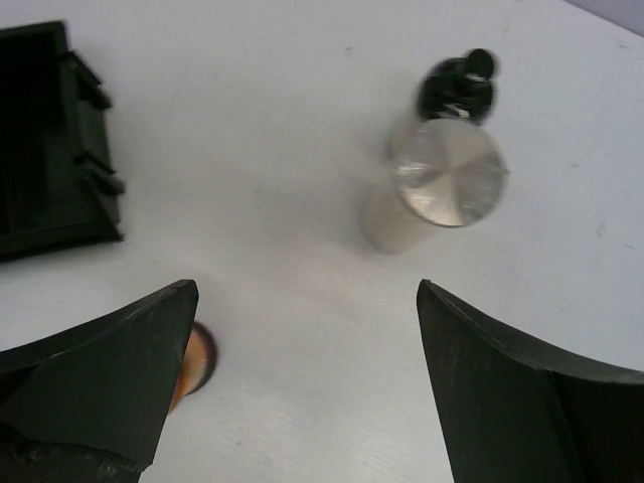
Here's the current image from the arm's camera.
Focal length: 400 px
**Question:** What is the direct line distance between the black-capped jar near column 458, row 86 and the silver-capped jar near column 443, row 176 in centimeters? Number only.
**Answer:** 8.0

**Question:** What is the direct line distance between the brown jar near column 198, row 357 and the spot at pixel column 519, row 76 in centimeters? Number only.
**Answer:** 43.9

**Question:** What is the direct line distance between the spot at pixel column 238, row 55 and the spot at pixel column 368, row 146 in centimeters? Number only.
**Answer:** 16.8

**Question:** What is the direct line distance between the spot at pixel column 75, row 297 and the spot at pixel column 318, row 372 in centimeters? Number only.
**Answer:** 23.8

